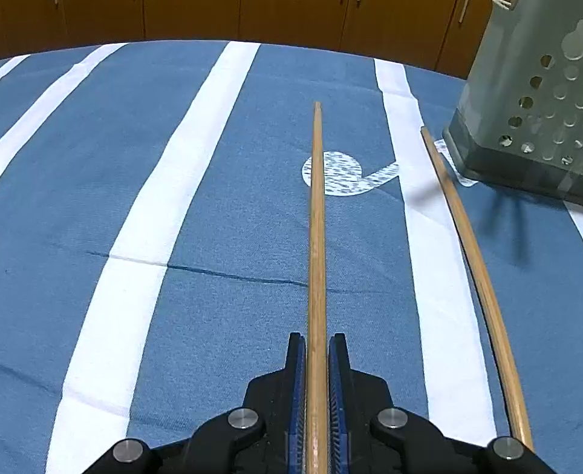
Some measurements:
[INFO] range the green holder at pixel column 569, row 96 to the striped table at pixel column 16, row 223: 0.31 m
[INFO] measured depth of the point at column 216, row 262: 0.15 m
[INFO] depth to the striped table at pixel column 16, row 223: 0.15 m
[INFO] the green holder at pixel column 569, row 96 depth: 0.16 m
